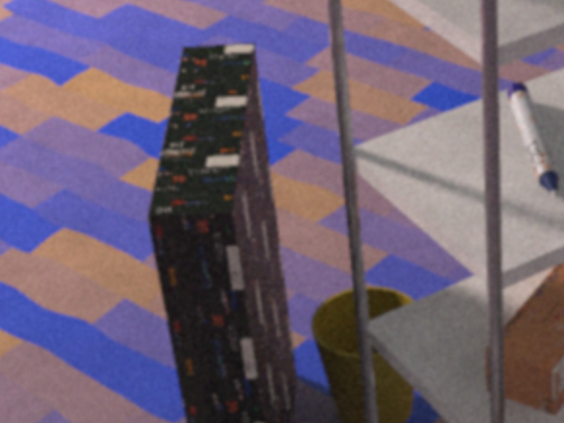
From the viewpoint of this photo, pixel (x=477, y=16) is 73.1 cm away.
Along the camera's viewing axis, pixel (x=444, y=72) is 153.0 cm out.
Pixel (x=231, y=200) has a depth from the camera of 84.6 cm.
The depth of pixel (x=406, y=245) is 128.9 cm.
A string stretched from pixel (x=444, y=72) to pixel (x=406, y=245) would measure 30.3 cm.
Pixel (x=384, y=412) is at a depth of 108.1 cm.
